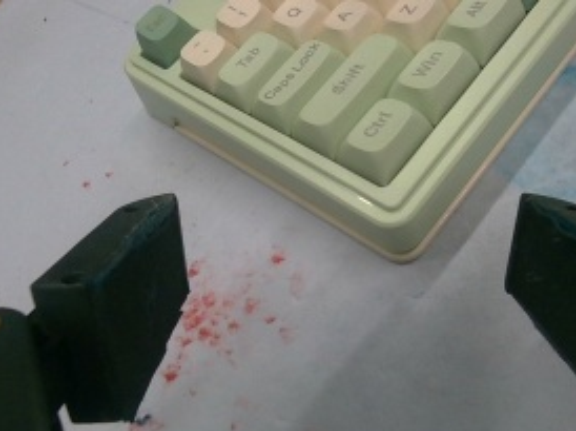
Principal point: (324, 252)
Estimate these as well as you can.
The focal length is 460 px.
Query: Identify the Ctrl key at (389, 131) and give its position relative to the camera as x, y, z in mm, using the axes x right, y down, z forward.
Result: (17, -32, 121)
